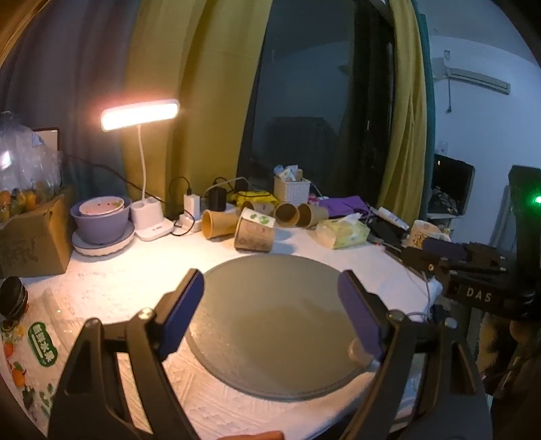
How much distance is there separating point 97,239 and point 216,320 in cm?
32.5

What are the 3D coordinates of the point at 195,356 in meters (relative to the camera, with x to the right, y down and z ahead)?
(-0.090, 0.169, 0.202)

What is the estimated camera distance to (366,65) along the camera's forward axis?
0.930 metres

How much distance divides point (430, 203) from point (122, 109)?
172.2 centimetres

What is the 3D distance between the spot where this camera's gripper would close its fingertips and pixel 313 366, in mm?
174

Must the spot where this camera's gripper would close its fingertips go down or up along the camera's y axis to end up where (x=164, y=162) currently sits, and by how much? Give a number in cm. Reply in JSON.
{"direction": "up", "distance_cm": 17.8}

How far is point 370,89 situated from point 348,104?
0.646 ft

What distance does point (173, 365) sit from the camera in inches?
7.14

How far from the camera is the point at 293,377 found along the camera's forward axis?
19.0 centimetres

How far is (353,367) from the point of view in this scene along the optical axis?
199mm

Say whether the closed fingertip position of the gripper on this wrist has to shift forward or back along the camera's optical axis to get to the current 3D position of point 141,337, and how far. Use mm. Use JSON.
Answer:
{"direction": "back", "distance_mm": 71}

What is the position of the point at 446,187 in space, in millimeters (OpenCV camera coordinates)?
(1520, -272, 1281)

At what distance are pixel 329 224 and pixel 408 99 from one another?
1019 millimetres

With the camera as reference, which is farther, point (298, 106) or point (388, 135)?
point (388, 135)

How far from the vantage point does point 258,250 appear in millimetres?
466

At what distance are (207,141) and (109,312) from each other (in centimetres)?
47.1

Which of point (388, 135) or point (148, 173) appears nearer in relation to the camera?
point (148, 173)

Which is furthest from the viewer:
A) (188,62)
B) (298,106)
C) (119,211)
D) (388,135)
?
(388,135)

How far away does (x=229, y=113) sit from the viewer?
51.5cm

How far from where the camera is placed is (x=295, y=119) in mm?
809

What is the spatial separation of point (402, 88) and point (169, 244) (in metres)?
1.351

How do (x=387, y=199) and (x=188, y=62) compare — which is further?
(x=387, y=199)

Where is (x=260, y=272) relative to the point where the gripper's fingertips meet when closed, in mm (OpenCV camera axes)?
(-17, 67, 256)

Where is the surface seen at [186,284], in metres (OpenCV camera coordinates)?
(-0.043, 0.034, 0.097)

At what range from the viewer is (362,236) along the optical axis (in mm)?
511

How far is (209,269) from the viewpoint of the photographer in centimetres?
38.0

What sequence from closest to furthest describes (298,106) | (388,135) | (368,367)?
1. (368,367)
2. (298,106)
3. (388,135)
